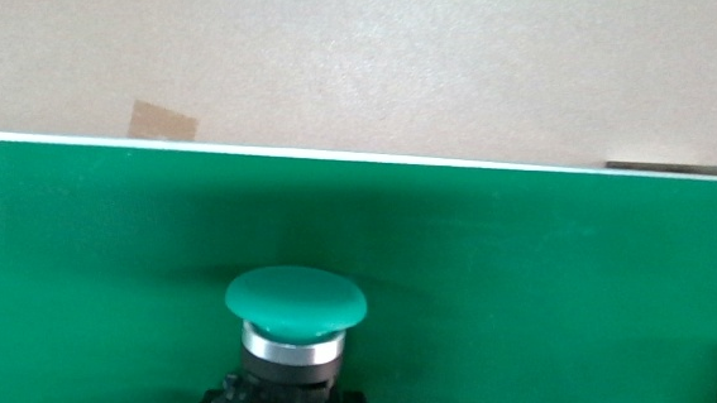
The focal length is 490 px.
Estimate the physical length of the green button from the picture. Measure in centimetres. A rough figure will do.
4

